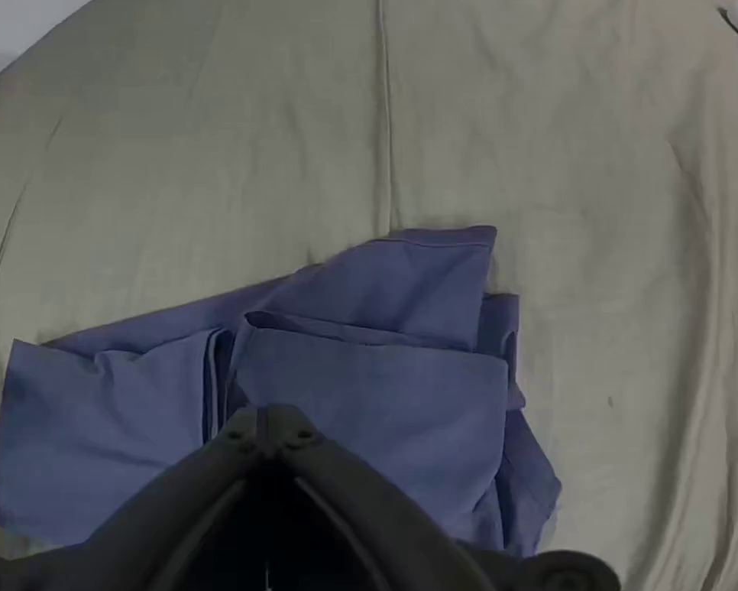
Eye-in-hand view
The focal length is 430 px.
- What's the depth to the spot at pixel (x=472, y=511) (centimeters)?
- 21.7 centimetres.
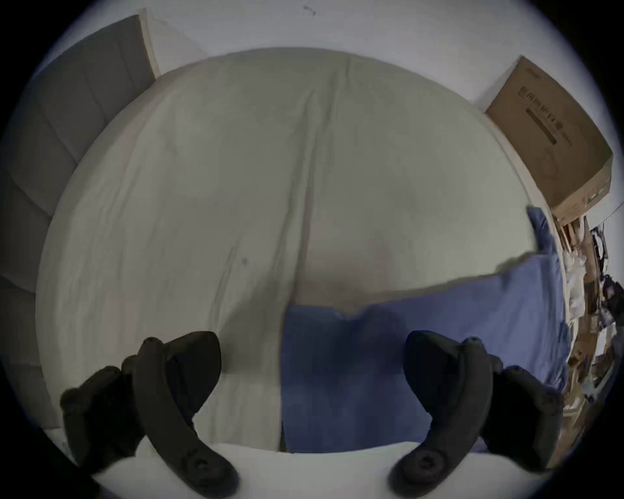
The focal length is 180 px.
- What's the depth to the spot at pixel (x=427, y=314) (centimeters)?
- 9.1 centimetres.
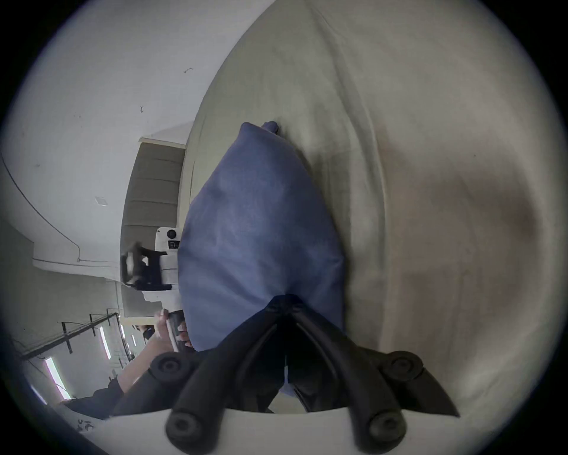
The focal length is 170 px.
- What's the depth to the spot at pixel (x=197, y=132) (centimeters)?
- 56.2 centimetres.
